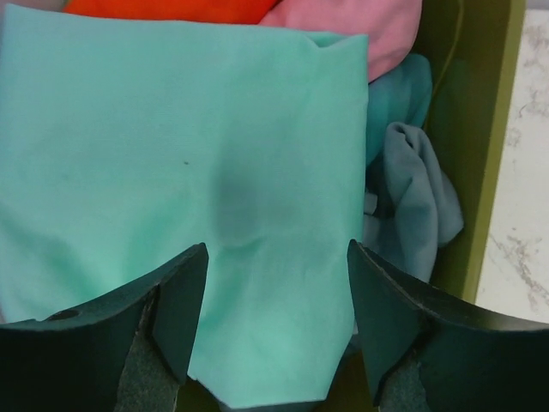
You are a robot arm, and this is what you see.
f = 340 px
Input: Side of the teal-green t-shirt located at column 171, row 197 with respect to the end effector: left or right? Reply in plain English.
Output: To reach the teal-green t-shirt located at column 171, row 197, the hand has to go left.
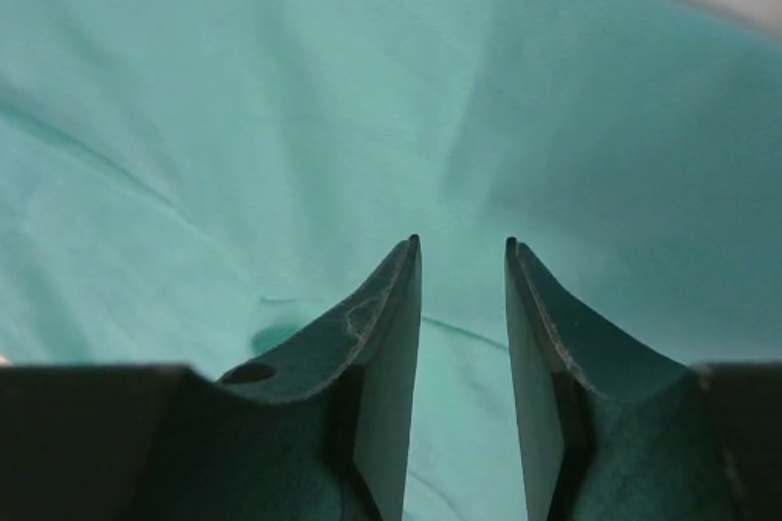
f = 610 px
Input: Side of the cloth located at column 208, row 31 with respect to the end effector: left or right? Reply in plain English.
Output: To reach the cloth located at column 208, row 31, the hand has to go left.
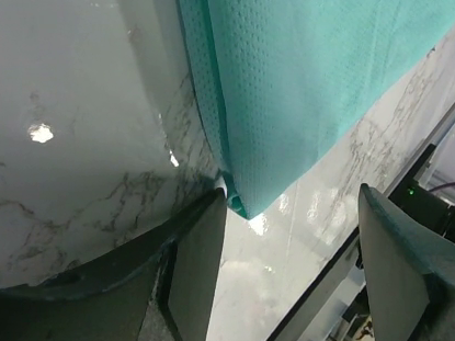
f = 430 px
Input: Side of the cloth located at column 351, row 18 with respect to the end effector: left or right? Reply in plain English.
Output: To reach the cloth located at column 351, row 18, the hand has to go right.
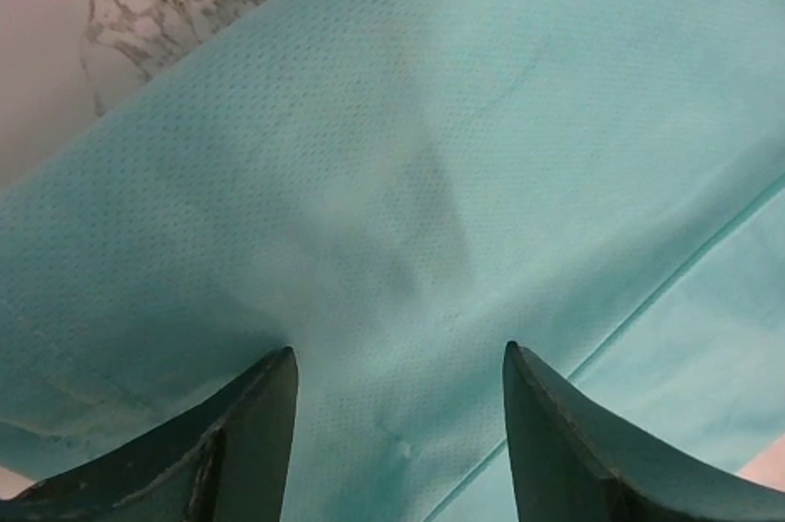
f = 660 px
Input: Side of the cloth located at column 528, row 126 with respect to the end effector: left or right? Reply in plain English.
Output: To reach the cloth located at column 528, row 126, the hand has to go right.
